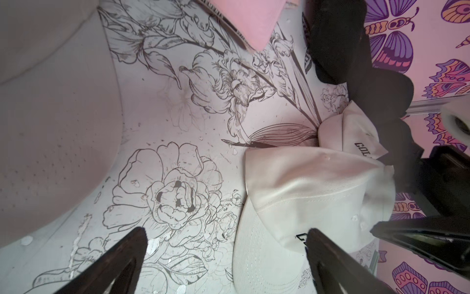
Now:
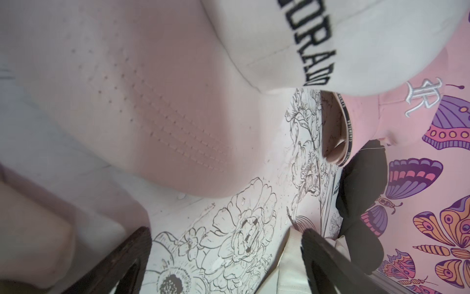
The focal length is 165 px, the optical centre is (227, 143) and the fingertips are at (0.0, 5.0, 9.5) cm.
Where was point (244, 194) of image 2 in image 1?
[130, 177]
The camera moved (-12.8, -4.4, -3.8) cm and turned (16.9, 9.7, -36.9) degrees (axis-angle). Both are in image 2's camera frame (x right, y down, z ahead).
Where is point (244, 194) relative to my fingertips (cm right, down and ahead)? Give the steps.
Match in image 1: (130, 177)
Lens distortion: small
Without the rotation = (130, 177) rotated by (-16.9, -9.7, 36.9) degrees = (65, 146)
Parallax in x = 65 - 244 = -179 px
Pixels from centre = 65 - 227 = -162 px
Depth = (focal length * move right - pixels from centre * move ahead) / parallax = (165 * (-12.8) - (-162) * (-3.8)) / (-179) = (-2112 - 615.6) / (-179) = -2727.6 / (-179) = 15.2 cm
Right of the camera: about 1.6 cm
Down from the camera: about 4.4 cm
Offset = (right, down, depth) - fingertips = (1.6, 4.4, 15.2) - (0.0, 5.0, 9.5) = (1.6, -0.6, 5.7) cm
Between the fingers? no
